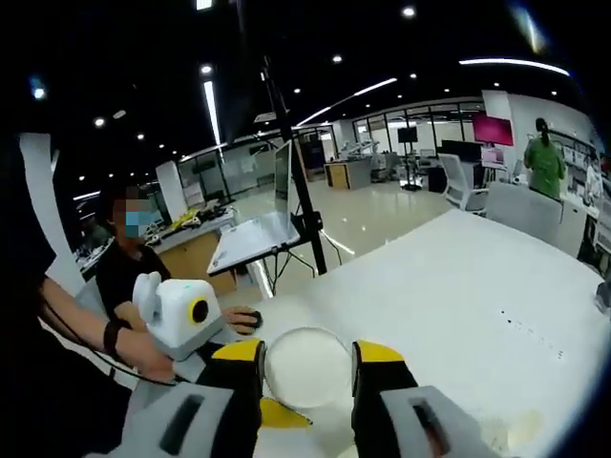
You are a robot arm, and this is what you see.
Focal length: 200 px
Identify whichever of the laptop at (256, 234) and the point at (329, 207) lies farther from the camera.
1. the laptop at (256, 234)
2. the point at (329, 207)
2. the point at (329, 207)
camera to the point at (345, 405) longer than camera to the point at (225, 159)?
1. No
2. Yes
1. No
Nearer to camera: the point at (333, 214), or the point at (382, 133)?
1. the point at (333, 214)
2. the point at (382, 133)
1. the point at (333, 214)
Looking at this photo, would you say the point at (401, 177) is nearer to the camera than the point at (193, 99)?
1. Yes
2. No
2. No
distance from the point at (382, 133) to the laptop at (256, 234)?
1. 6.0 meters
2. 3.6 meters
3. 1.2 meters
4. 2.1 meters
1. 6.0 meters
If you stretched a string from the point at (345, 405) straight to the point at (329, 207), how long would it be?
1. 3.6 meters
2. 6.9 meters
1. 3.6 meters
